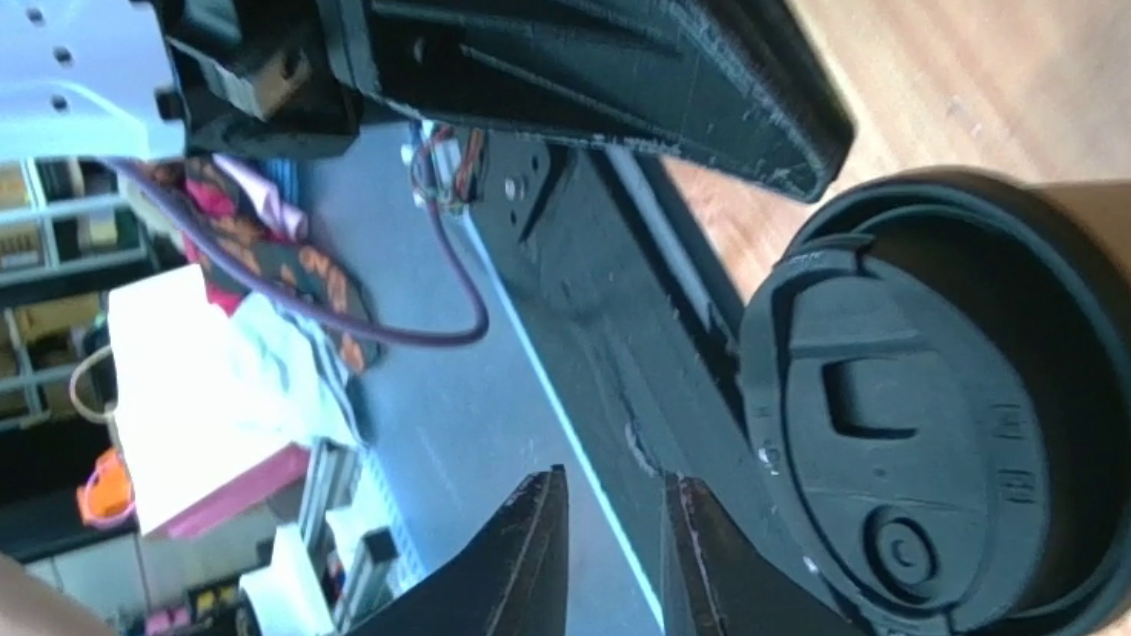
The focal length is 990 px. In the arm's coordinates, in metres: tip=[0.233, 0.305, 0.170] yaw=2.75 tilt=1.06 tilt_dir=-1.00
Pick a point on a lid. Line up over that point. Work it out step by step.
Lid: pixel (938, 414)
Where the gripper would land: (858, 409)
Error right in the image ~ 0.017 m
Error up in the image ~ 0.005 m
Image right, in the arm's axes = (cos(yaw), sin(yaw)) = (cos(2.75), sin(2.75)) = (-0.924, 0.382)
Image up, in the arm's axes = (-sin(yaw), cos(yaw)) = (-0.382, -0.924)
Move = error right * image right + error up * image up = 0.017 * (-0.924, 0.382) + 0.005 * (-0.382, -0.924) = (-0.018, 0.002) m
Target = tip + move = (0.233, 0.305) + (-0.018, 0.002) = (0.215, 0.307) m
Length of the move = sqrt((-0.018)**2 + 0.002**2) = 0.018 m
Lined up already (within 0.02 m)? 0.018 < 0.02, so yes
